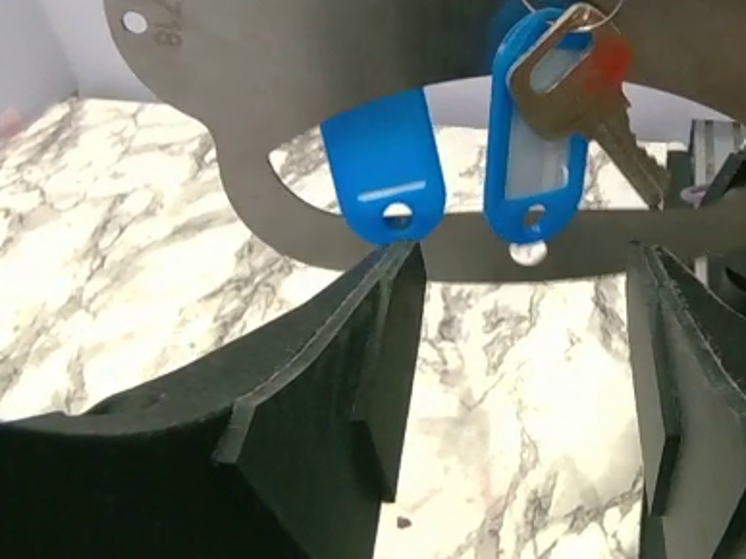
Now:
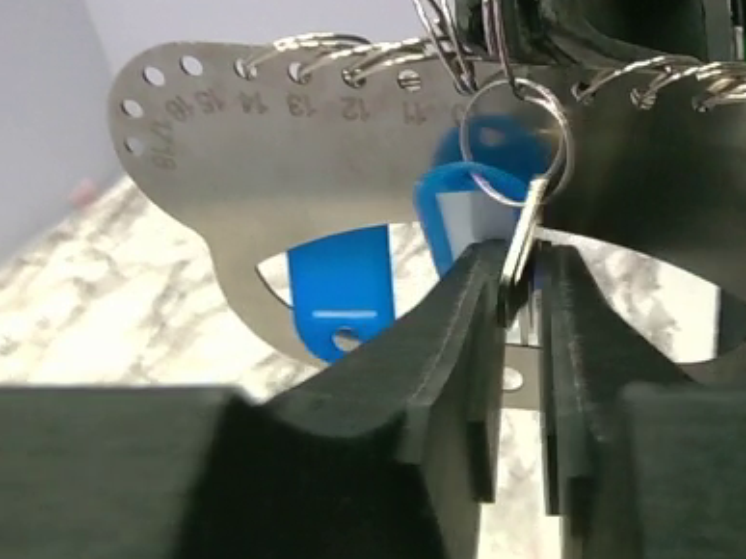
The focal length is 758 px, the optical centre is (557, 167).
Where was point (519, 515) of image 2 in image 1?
[470, 441]
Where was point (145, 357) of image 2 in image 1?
[85, 289]
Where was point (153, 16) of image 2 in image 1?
out of view
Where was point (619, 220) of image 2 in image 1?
moved
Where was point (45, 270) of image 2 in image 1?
out of view
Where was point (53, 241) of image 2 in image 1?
out of view
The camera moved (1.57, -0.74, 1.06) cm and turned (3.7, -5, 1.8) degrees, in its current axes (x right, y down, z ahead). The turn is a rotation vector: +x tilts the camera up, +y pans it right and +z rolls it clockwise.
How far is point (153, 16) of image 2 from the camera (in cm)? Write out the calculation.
Same point in image 1: out of view, so can't triangulate
Estimated depth ~ 85.1 cm
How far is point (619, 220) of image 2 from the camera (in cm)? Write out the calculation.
Same point in image 1: it moved, so can't triangulate
Estimated depth ~ 13.5 cm
